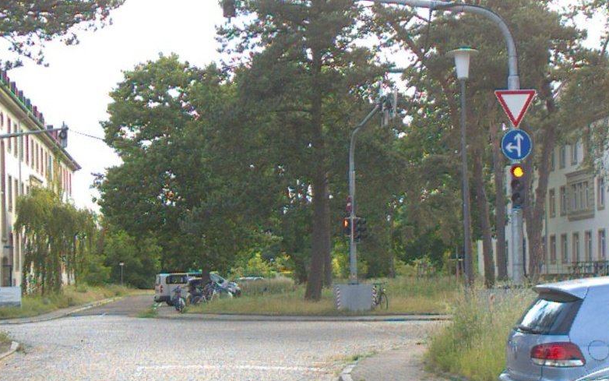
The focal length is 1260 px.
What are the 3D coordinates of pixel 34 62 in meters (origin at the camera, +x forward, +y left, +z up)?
(29.16, 6.26, 2.82)

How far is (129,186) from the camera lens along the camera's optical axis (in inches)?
2631

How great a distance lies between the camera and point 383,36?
162 feet

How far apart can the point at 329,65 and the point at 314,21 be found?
2.90m

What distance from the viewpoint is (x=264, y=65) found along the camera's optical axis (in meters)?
51.4

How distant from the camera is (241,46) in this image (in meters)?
55.5

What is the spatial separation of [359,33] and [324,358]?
32138mm

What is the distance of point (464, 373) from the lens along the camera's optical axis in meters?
17.0

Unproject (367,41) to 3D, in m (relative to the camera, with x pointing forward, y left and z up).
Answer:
(55.99, -2.76, 6.22)

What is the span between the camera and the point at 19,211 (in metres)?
75.7

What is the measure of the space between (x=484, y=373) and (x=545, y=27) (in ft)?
107

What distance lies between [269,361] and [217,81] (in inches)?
1283

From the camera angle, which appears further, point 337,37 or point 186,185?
point 186,185

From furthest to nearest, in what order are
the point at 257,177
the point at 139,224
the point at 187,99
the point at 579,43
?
the point at 187,99 → the point at 139,224 → the point at 257,177 → the point at 579,43

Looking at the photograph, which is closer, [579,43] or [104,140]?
[579,43]

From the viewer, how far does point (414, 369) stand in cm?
1965

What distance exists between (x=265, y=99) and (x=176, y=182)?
1589 centimetres

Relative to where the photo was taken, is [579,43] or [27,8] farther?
[579,43]

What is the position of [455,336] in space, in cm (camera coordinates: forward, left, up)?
(1911, -230, -211)

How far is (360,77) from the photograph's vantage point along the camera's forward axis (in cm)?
4788

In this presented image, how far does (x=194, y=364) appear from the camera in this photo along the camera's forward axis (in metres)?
22.5

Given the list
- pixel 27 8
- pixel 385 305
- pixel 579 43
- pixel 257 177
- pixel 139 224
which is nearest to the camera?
pixel 27 8

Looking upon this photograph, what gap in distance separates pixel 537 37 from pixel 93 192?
29.6 metres
